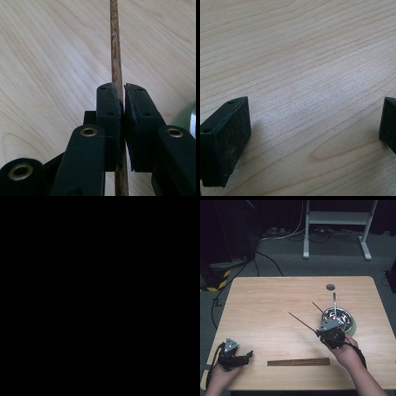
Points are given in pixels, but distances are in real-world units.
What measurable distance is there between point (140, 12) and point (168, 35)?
0.047m

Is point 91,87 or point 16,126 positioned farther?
point 91,87

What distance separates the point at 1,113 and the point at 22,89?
2.7cm

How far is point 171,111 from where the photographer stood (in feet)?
0.649

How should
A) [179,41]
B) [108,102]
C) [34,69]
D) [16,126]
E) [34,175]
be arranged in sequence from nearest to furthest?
[34,175], [108,102], [16,126], [34,69], [179,41]

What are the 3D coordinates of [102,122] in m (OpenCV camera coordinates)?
(0.002, 0.009, 0.079)

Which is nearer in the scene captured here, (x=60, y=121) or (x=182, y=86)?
(x=60, y=121)

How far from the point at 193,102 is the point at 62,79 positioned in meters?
0.135

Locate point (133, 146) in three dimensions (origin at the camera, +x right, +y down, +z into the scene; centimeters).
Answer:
(1.4, 1.9, 7.9)

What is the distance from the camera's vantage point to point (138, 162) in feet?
0.260

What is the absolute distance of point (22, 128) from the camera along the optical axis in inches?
6.68

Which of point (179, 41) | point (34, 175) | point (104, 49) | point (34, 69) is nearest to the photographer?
point (34, 175)

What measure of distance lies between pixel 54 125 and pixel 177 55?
159 millimetres

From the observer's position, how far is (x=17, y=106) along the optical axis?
177 mm

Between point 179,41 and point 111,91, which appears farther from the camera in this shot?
point 179,41

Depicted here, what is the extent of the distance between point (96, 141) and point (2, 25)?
197 mm

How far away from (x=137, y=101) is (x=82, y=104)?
4.09 inches

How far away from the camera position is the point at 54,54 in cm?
20.6

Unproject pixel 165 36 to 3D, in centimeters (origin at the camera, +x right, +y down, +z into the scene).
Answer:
(8.2, -7.4, 24.1)

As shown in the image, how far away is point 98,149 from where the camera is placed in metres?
0.063

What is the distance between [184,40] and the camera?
24.3cm

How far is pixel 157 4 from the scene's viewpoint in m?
0.265

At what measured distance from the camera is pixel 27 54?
20.1 cm
